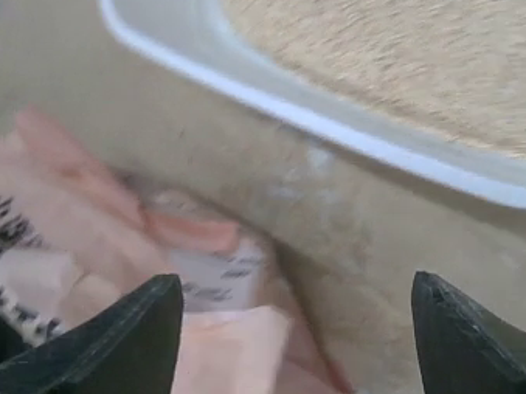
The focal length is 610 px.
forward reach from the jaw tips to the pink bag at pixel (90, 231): 11.3 cm
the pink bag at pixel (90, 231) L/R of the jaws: Left
